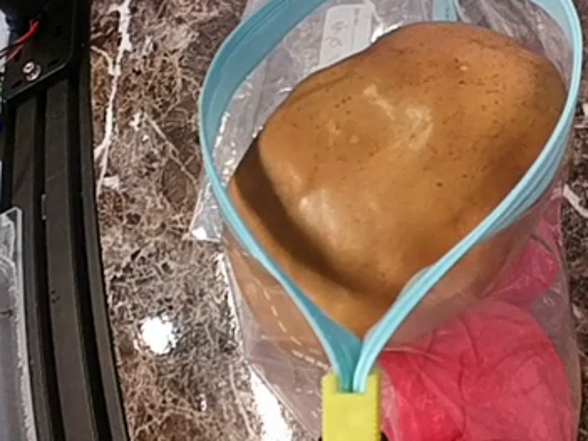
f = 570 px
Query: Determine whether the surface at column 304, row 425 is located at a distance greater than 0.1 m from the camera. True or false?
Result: true
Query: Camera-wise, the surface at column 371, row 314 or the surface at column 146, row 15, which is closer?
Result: surface at column 371, row 314
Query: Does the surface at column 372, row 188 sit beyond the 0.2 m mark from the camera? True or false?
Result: false
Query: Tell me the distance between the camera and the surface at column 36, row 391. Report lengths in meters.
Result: 0.280
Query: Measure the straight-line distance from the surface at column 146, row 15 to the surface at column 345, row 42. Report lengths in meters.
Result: 0.159
